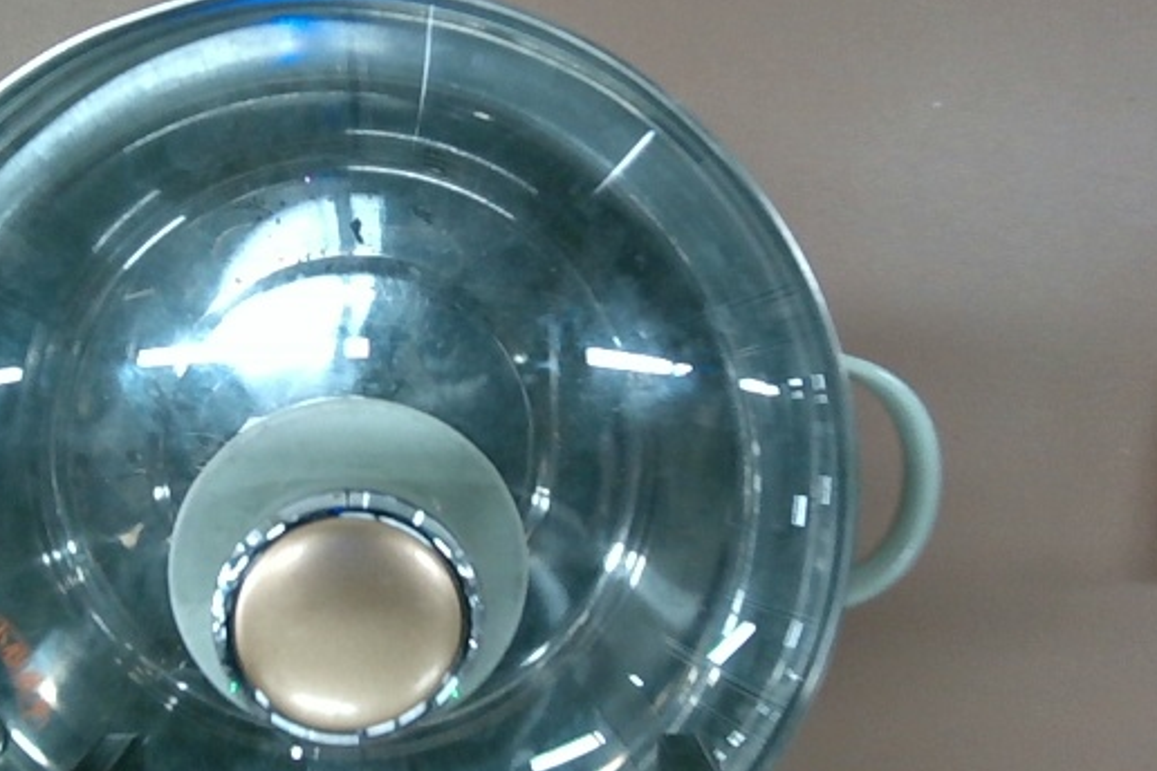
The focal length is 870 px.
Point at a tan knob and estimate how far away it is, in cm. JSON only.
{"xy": [346, 628], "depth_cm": 14.4}
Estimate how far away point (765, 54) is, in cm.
33.0
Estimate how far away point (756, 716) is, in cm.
21.8
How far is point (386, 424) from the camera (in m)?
0.17
